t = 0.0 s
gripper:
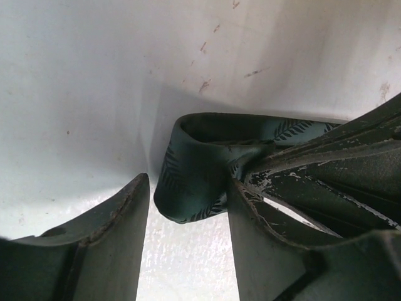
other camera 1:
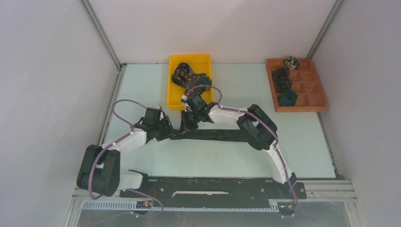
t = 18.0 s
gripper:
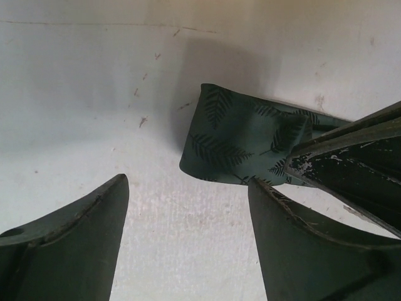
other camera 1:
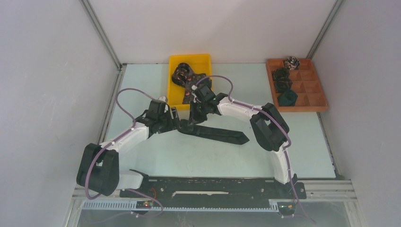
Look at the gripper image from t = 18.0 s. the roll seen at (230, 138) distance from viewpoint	15.6 centimeters
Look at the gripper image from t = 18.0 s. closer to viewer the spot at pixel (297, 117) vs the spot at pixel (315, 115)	the spot at pixel (297, 117)
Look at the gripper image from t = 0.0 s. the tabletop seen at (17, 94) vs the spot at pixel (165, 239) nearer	the tabletop seen at (17, 94)
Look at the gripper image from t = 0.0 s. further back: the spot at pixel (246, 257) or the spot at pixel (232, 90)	the spot at pixel (232, 90)
